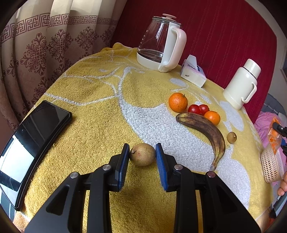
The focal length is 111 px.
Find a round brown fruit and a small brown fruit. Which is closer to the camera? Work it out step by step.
Round brown fruit: pixel (142, 154), depth ≈ 10.8 cm
Small brown fruit: pixel (232, 137), depth ≈ 18.8 cm
Compare the depths: 10.8 < 18.8
Answer: round brown fruit
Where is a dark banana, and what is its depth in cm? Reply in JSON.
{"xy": [206, 129], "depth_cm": 18.0}
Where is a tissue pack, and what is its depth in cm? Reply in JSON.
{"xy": [192, 73], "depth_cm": 33.7}
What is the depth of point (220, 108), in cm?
28.9
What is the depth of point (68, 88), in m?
0.17
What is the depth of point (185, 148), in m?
0.16
